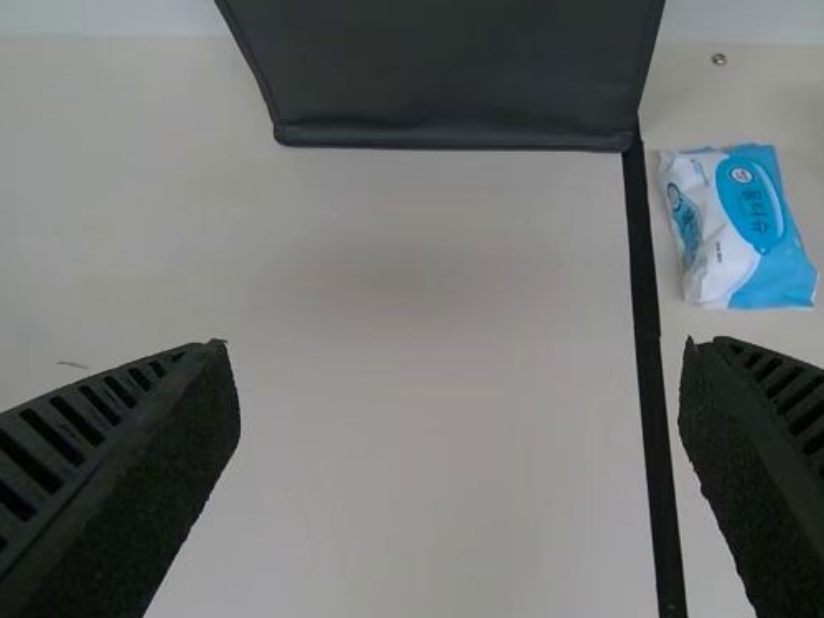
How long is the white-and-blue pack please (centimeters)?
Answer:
12.0 cm
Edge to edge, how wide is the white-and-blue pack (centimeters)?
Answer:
8.1 cm
